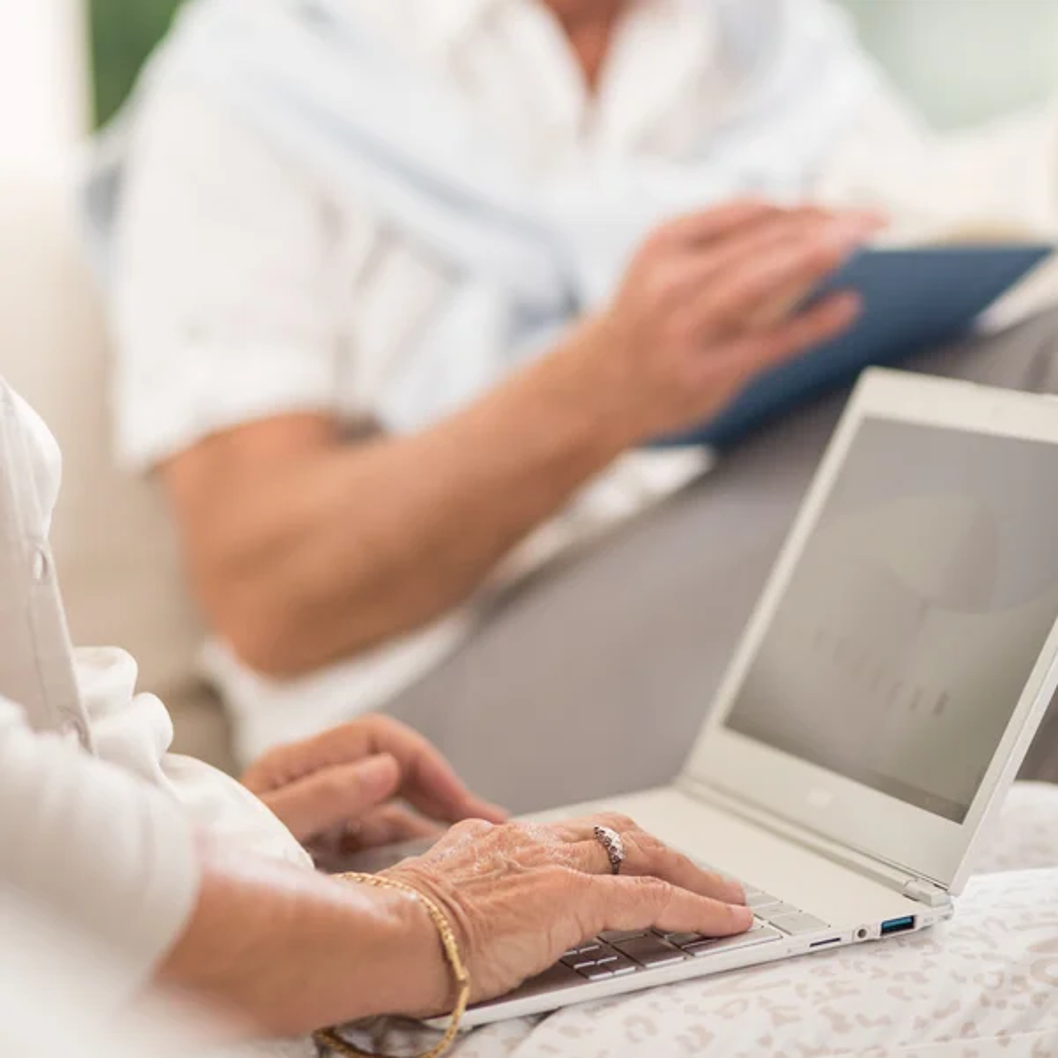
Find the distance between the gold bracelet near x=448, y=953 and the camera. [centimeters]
100.5 centimeters
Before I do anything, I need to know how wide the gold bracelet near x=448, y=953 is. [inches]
2.8 inches
